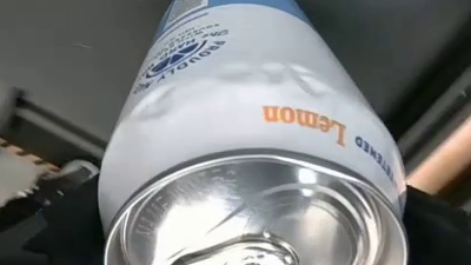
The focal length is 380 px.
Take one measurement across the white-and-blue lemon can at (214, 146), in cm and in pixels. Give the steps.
Real size ≈ 6.1 cm
Edge pixels: (108, 146), (396, 146)
Size in pixels = 396 − 108 = 288 px
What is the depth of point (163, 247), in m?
0.076
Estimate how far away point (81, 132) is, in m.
0.232
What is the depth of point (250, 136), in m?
0.068
